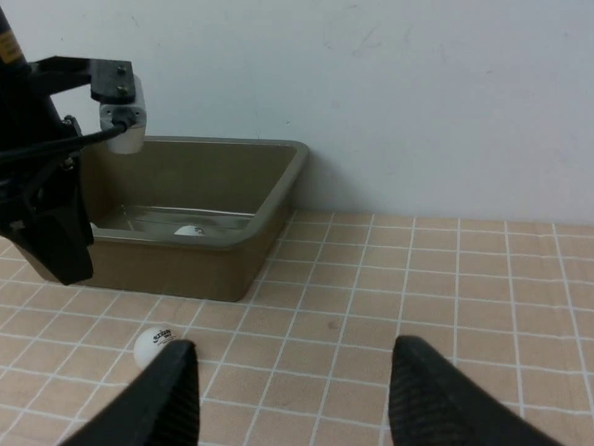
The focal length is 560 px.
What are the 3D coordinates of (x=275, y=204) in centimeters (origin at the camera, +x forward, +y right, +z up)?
(53.8, -2.1, 1.8)

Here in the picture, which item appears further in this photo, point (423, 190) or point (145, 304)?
point (423, 190)

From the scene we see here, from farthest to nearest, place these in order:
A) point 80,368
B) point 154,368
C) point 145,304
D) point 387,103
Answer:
point 387,103, point 145,304, point 80,368, point 154,368

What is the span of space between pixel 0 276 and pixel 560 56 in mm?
637

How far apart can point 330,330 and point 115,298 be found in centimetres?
23.3

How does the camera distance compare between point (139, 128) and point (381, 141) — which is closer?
point (139, 128)

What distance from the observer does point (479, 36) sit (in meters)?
0.553

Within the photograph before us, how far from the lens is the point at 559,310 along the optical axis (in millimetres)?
508

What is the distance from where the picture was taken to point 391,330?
1.652 ft

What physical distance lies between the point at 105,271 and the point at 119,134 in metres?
0.275

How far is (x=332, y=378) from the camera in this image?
1.513 feet

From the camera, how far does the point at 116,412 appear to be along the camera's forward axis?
8.4 cm

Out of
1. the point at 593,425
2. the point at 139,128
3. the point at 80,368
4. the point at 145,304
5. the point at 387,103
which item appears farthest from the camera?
the point at 387,103

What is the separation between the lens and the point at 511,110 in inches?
22.98

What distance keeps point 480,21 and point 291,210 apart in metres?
0.294

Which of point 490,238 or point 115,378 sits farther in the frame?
point 490,238

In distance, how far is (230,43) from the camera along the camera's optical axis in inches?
24.57

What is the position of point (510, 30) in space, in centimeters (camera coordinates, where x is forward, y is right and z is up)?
(54.4, 20.1, 18.2)

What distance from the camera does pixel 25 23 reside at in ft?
2.222

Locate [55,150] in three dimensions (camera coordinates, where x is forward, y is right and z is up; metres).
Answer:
(0.337, -0.146, 0.044)

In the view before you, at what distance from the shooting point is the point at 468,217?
0.660 meters

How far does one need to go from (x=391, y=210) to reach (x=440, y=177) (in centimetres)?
7.3

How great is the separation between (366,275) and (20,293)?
0.376 metres
